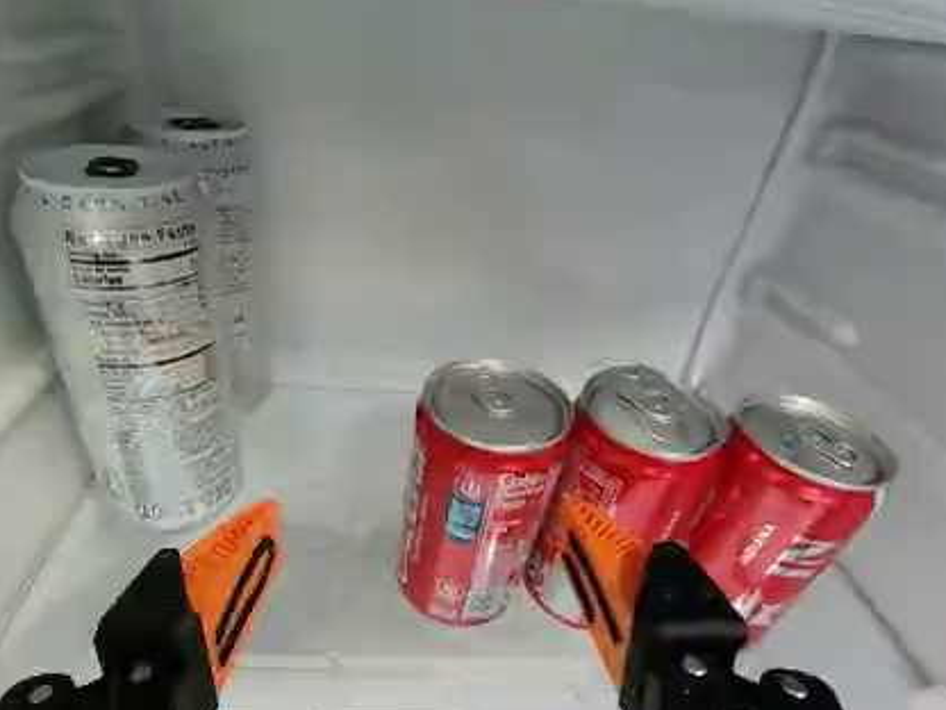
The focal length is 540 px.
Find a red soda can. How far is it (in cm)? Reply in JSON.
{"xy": [492, 417], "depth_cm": 18.9}
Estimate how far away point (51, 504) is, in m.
0.24
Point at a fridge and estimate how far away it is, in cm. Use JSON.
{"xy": [744, 121], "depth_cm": 30.1}
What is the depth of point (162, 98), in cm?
28.3
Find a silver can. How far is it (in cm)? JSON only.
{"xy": [112, 221], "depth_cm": 17.6}
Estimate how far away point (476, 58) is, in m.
0.28
